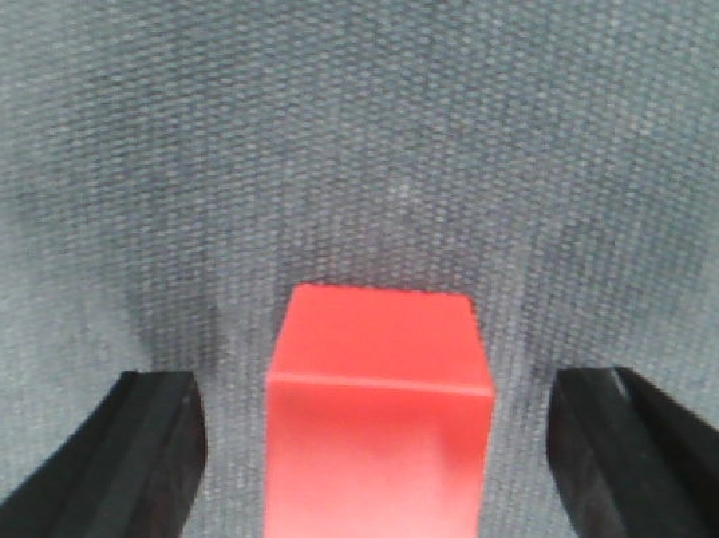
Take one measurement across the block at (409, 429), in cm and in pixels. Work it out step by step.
True size ≈ 3.2 cm
Endpoints: (265, 420), (488, 435)
Size in pixels = √((488 − 265)² + (435 − 420)²) = 224 px
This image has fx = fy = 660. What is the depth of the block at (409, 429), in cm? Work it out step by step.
Depth = focal length × true size ÷ size in pixels = 660 × 3.2 ÷ 224 = 9.4 cm
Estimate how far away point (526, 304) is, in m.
0.123
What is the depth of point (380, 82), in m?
0.112
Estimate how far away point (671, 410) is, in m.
0.094
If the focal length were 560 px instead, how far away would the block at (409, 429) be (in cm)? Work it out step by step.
Depth = focal length × true size ÷ size in pixels = 560 × 3.2 ÷ 224 = 8.0 cm
